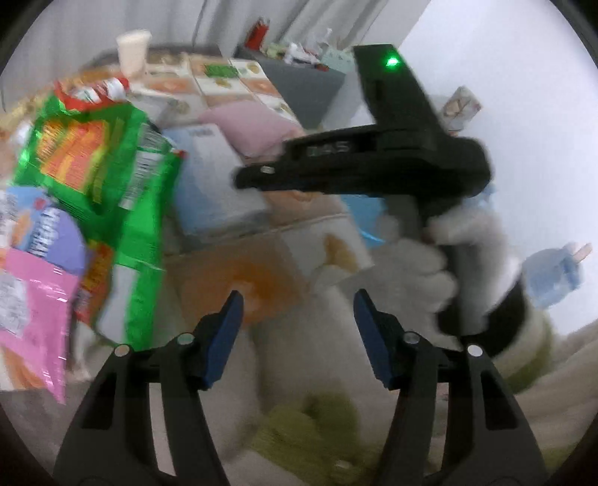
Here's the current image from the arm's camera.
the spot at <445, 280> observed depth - 12.5 centimetres
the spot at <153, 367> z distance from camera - 6.2 centimetres
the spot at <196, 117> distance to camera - 27.1 centimetres
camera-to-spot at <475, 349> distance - 6.0 centimetres
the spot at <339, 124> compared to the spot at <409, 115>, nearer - the spot at <409, 115>
